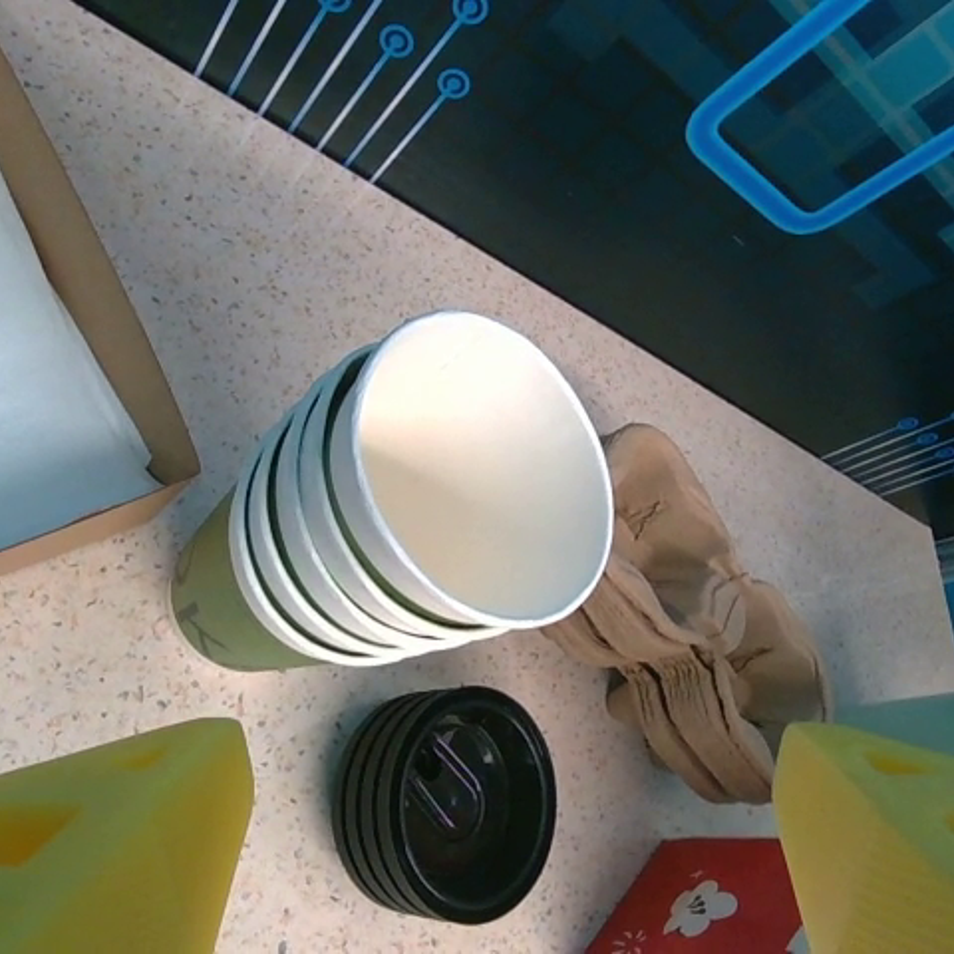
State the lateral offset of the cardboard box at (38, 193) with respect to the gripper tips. Probably 186 millimetres to the left.
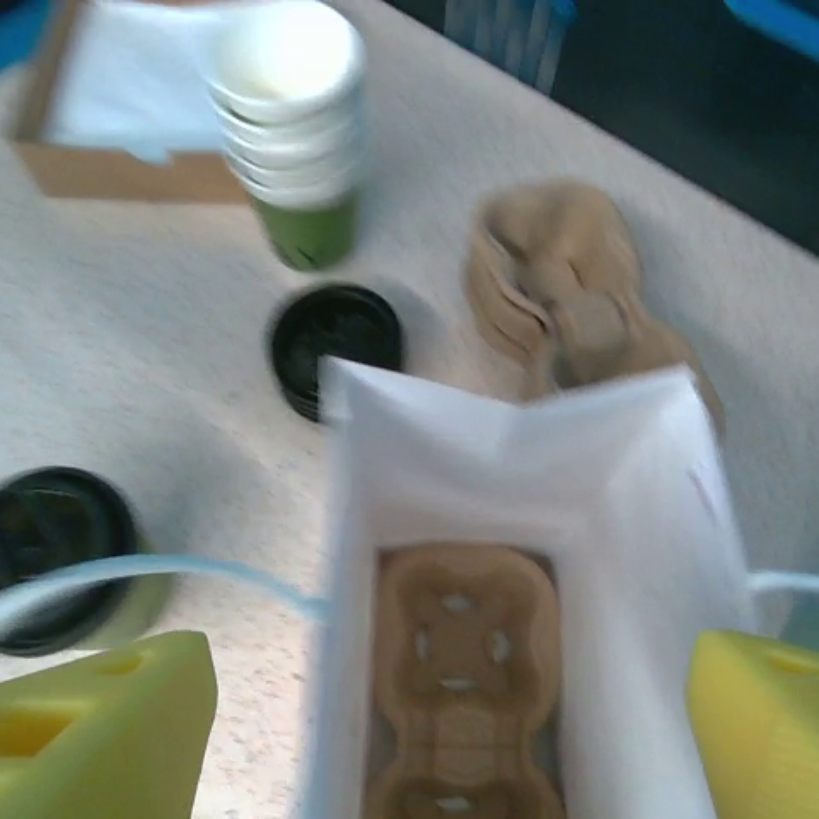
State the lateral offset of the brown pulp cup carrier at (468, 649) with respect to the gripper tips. Probably 15 millimetres to the right.
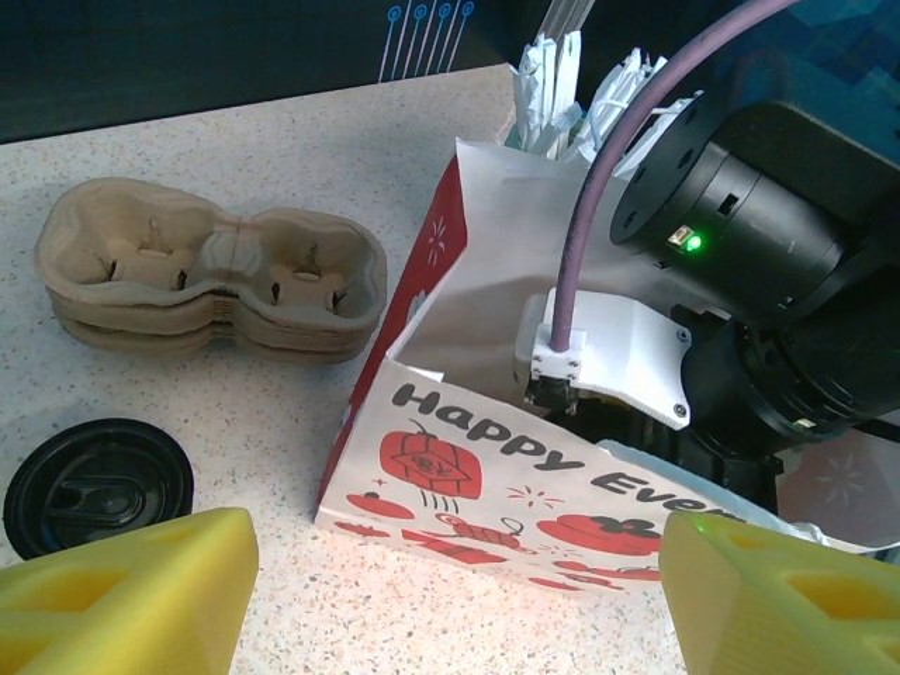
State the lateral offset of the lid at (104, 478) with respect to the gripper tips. Probably 208 millimetres to the left.
